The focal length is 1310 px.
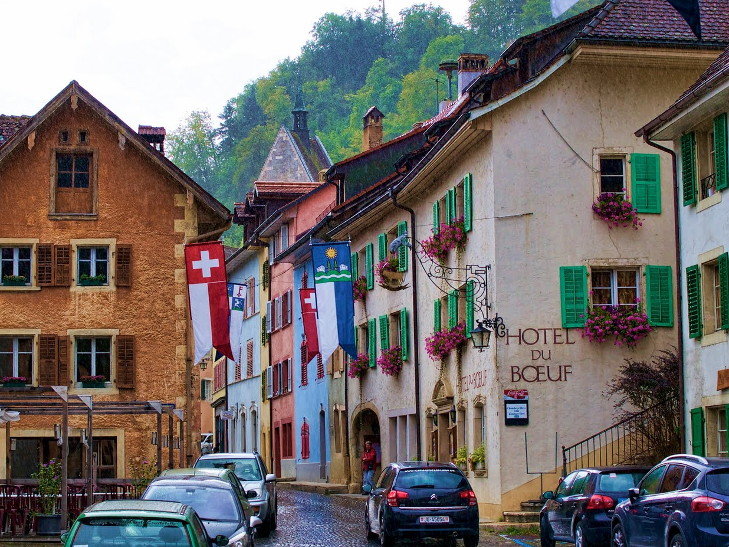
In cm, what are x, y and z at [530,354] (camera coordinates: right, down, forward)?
(371, 181, 2950)

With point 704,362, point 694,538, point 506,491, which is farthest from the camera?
point 506,491

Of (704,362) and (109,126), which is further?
(109,126)

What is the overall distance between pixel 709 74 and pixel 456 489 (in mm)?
8969

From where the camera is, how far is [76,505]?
78.6 feet

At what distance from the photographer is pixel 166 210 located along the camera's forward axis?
35633 millimetres

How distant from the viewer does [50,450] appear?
35.0m

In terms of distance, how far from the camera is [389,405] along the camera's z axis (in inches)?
1580

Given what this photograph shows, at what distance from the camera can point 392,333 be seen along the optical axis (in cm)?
4002

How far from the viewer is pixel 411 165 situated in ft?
130

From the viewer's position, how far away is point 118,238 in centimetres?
3537

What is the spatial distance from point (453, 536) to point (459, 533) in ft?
0.48

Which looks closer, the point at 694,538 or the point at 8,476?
the point at 694,538

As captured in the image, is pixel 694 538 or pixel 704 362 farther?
pixel 704 362

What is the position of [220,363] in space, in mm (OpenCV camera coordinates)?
(-7850, 4880, 71276)

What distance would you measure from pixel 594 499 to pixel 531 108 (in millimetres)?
11888

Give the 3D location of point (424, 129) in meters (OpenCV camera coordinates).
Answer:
(2.15, -5.14, 46.99)

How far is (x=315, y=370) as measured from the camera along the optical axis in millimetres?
49471

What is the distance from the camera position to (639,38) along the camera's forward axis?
97.7 ft

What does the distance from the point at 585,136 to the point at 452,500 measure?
1115 cm

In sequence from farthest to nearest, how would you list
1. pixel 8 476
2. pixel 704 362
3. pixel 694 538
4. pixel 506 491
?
1. pixel 8 476
2. pixel 506 491
3. pixel 704 362
4. pixel 694 538

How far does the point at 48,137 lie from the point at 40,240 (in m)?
2.80

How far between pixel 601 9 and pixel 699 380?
10.5 metres
